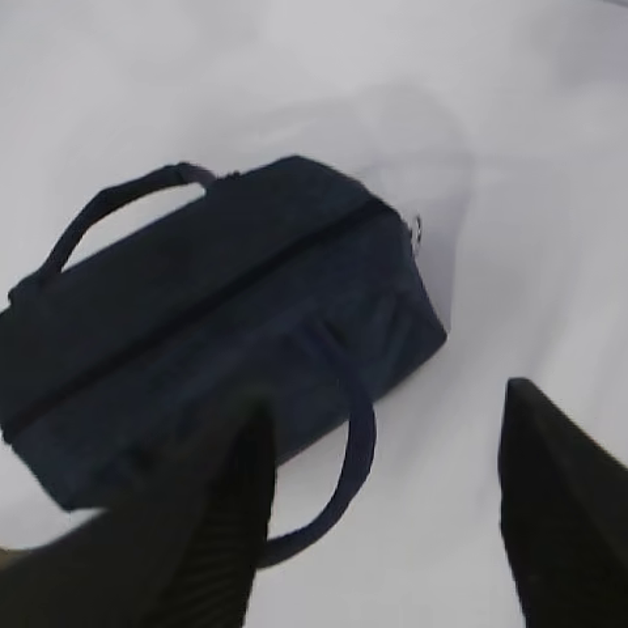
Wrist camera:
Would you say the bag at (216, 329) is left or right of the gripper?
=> left
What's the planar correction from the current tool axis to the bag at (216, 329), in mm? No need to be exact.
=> left by 81 and down by 80
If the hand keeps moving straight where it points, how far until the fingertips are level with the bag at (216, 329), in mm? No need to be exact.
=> 192
